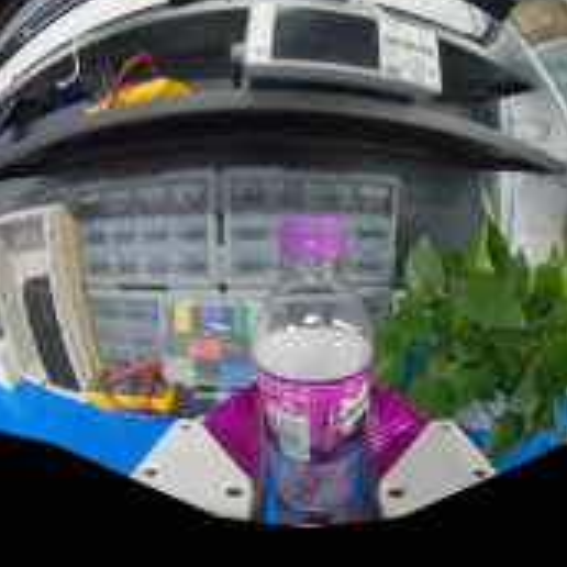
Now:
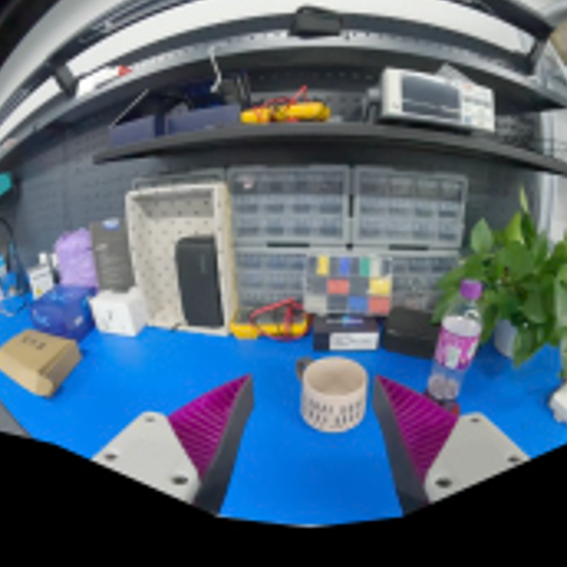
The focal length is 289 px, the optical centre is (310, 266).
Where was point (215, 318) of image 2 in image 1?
[71, 379]
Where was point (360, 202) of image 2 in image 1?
[233, 223]
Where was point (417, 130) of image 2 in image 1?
[306, 94]
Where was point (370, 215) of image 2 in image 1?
[250, 241]
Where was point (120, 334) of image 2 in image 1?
[1, 386]
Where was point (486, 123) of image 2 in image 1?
[426, 78]
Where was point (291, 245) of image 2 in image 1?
[147, 288]
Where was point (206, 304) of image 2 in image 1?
[59, 362]
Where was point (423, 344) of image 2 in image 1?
hidden
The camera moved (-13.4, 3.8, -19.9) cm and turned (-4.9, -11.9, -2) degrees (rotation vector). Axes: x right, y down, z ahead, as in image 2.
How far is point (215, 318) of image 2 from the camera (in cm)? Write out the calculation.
Match in image 1: (71, 379)
Lens distortion: too large to triangulate
Depth by eye ≈ 63.7 cm
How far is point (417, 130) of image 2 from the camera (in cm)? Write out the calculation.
Match in image 1: (306, 94)
Lens distortion: too large to triangulate
Depth by eye ≈ 43.8 cm
